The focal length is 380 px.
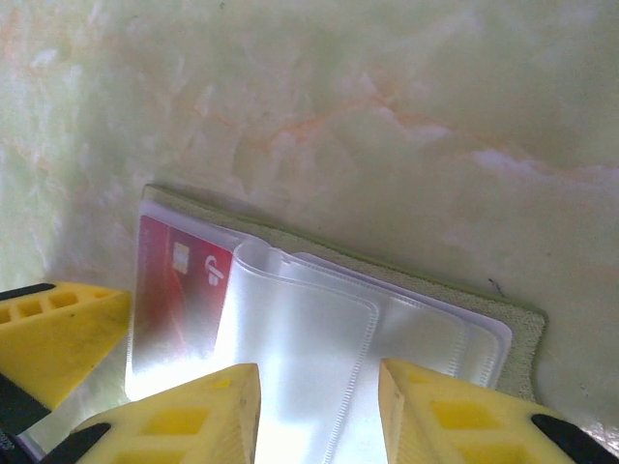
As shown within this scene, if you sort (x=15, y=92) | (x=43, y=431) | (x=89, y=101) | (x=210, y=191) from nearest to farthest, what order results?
(x=210, y=191) → (x=89, y=101) → (x=15, y=92) → (x=43, y=431)

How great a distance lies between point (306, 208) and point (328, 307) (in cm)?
3.4

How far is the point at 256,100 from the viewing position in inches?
5.15

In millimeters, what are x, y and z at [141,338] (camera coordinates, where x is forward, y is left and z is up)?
(167, 76, -47)

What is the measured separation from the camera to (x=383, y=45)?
105 mm

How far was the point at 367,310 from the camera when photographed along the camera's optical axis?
4.32 inches

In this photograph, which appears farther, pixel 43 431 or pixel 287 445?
pixel 43 431

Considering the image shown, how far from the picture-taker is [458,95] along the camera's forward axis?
96 mm

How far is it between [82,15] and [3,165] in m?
0.132

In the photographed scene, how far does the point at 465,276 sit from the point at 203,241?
8.8 centimetres

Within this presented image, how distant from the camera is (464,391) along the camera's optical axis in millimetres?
73

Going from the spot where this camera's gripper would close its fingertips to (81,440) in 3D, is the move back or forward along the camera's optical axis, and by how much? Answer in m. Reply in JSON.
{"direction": "back", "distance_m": 0.033}

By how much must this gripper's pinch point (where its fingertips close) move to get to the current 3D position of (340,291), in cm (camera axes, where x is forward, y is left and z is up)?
(2.0, -0.7, 1.9)

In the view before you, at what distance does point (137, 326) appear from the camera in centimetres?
16.7

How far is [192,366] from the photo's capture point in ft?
0.486

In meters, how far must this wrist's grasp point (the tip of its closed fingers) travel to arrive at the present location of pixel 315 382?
0.029

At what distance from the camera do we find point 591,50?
0.081 meters

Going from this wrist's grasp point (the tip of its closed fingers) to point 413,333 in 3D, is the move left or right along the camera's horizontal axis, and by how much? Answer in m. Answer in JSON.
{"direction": "right", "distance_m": 0.027}

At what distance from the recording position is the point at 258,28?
0.126 m

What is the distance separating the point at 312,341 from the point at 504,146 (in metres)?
0.077

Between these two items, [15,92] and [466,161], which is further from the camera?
[15,92]

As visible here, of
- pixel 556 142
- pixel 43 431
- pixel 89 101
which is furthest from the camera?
pixel 43 431

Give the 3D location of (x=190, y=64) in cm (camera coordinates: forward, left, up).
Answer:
(14.6, 4.8, 6.6)

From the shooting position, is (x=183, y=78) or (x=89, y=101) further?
(x=89, y=101)

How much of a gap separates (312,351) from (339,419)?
2.3 cm

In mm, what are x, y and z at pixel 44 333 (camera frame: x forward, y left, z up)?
(155, 111, -42)

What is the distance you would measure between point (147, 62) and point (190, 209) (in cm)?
6.8
